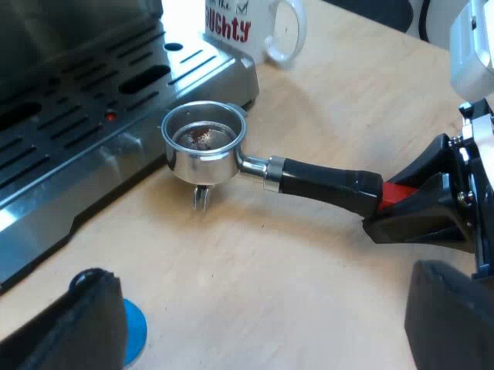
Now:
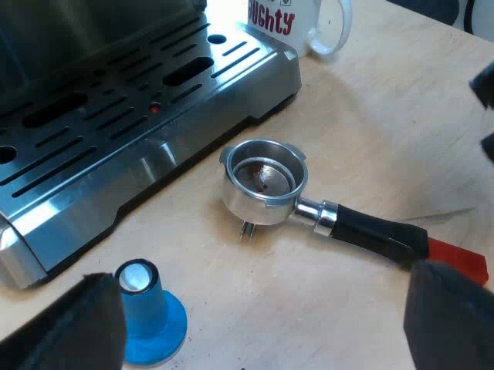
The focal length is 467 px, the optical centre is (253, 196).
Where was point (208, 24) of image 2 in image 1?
[164, 32]
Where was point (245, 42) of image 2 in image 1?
[202, 50]
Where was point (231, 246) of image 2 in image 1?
[191, 251]
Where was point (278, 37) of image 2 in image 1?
[235, 44]
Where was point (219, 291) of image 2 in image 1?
[179, 297]
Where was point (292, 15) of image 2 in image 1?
[248, 23]
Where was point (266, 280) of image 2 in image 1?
[227, 284]
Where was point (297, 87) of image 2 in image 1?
[255, 93]
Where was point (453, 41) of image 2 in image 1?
[405, 47]
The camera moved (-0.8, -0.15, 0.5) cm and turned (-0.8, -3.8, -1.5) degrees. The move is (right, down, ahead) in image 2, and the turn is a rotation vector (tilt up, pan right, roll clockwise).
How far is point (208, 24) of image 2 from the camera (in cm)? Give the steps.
Match in image 1: (164, 32)
Lens distortion: small
Without the rotation = (164, 32) rotated by (0.8, 3.8, 1.5) degrees = (200, 24)
Parallax in x = 200 - 208 = -8 px, too small to triangulate
Estimated depth ≈ 46.9 cm
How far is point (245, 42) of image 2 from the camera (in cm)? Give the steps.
Match in image 1: (202, 50)
Lens distortion: small
Without the rotation = (202, 50) rotated by (0.8, 3.8, 1.5) degrees = (237, 43)
Parallax in x = 237 - 245 = -8 px, too small to triangulate
Estimated depth ≈ 44.9 cm
